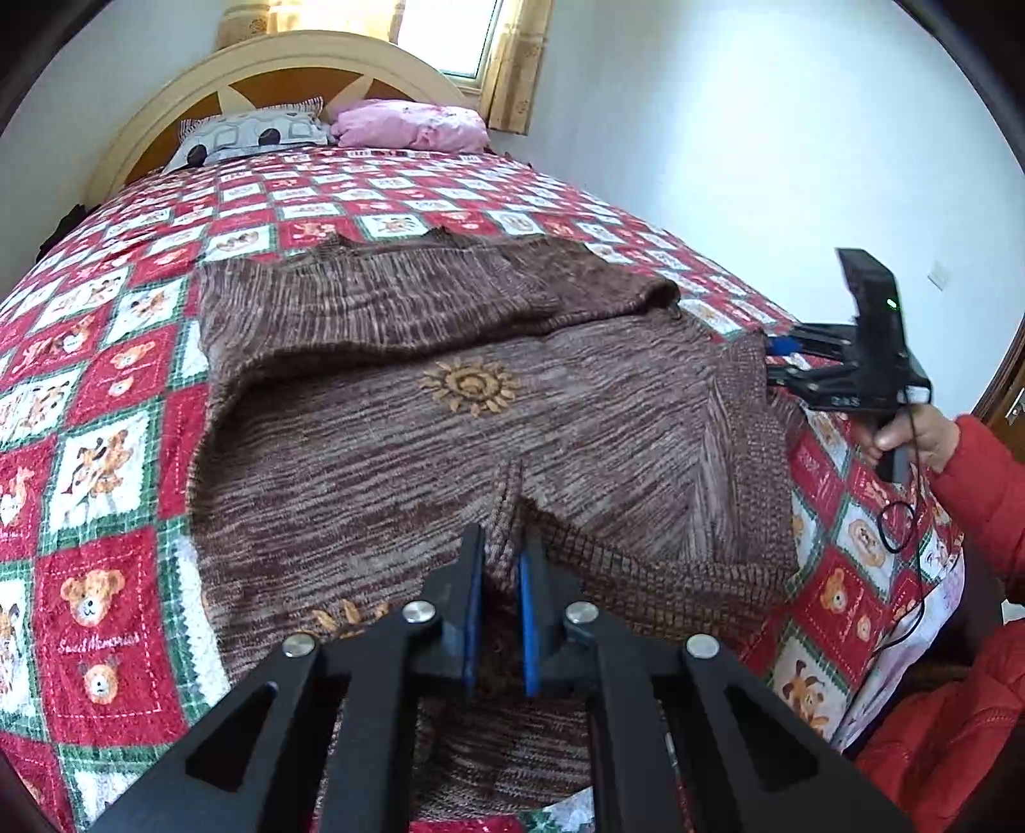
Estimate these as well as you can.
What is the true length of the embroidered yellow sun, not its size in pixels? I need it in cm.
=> About 5.5 centimeters.
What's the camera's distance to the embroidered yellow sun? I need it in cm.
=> About 22.4 centimeters.
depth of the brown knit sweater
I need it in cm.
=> About 18.1 centimeters.
